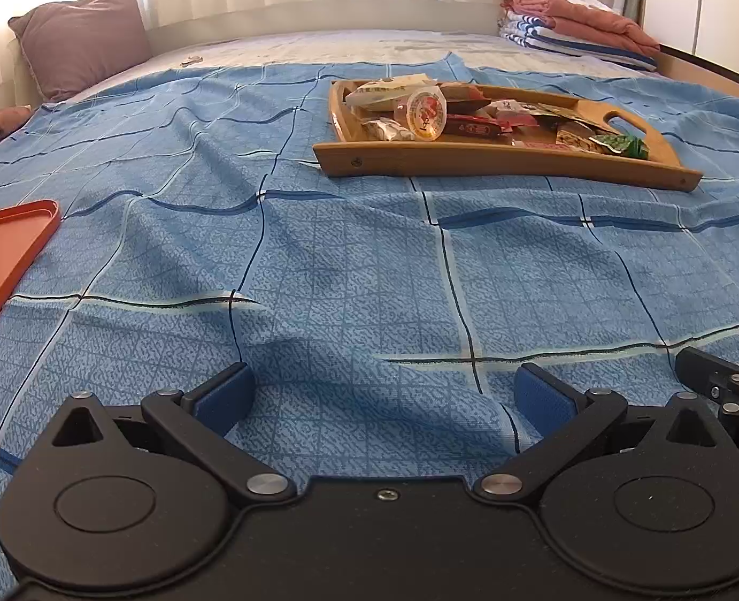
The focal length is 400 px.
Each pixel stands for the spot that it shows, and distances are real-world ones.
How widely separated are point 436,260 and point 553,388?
0.112 m

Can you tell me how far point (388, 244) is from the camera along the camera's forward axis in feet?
0.681

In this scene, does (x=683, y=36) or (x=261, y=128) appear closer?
(x=261, y=128)

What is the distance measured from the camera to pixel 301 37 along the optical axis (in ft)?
3.803

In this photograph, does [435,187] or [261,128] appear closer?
[435,187]

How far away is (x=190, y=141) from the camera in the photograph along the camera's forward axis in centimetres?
34.0

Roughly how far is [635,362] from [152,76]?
91.4cm

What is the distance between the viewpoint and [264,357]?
152 millimetres

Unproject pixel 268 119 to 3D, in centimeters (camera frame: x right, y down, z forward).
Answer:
(-11.0, -19.2, 38.9)

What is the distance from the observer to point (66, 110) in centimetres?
62.4

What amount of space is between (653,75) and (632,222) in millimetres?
1320

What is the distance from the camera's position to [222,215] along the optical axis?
0.806ft

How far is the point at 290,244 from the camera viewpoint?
0.211 meters

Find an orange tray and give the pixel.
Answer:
[2,261]

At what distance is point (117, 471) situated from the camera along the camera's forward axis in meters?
0.058

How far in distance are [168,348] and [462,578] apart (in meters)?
0.155

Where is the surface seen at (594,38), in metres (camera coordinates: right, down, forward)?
(0.771, -0.890, 0.994)

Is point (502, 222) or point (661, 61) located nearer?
point (502, 222)
